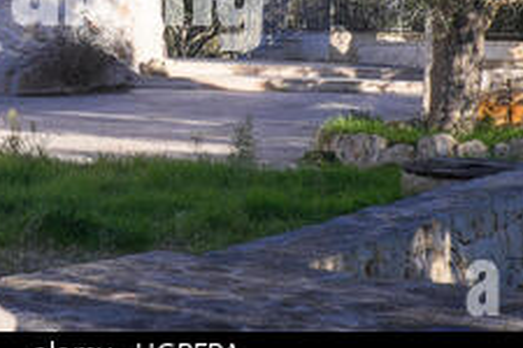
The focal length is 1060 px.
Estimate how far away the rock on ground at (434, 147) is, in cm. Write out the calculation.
Endpoints: (416, 146), (458, 144)
True size ≈ 39.8 cm
Size in the image = √((458 - 416)² + (146 - 144)²) = 42 px
Distance = focal length · true size / size in the image = 1060 · 39.8 / 42 = 1004.5 cm
